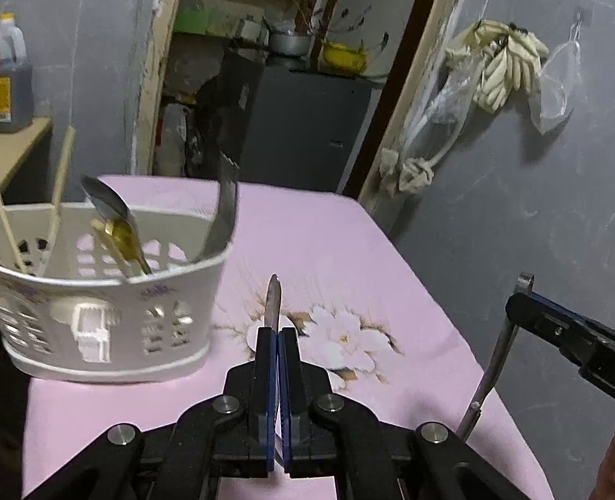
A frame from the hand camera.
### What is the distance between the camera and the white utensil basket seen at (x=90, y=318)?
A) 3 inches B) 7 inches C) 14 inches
B

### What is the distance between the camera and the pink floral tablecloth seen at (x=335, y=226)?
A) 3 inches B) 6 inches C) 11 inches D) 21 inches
D

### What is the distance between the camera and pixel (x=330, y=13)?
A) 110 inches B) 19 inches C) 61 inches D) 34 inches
C

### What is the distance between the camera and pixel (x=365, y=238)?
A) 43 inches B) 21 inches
B

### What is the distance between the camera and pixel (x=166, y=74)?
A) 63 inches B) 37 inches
A

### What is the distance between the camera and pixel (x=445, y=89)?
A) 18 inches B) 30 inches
B

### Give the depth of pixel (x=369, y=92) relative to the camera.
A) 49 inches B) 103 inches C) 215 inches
A

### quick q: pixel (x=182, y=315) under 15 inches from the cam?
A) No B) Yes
B

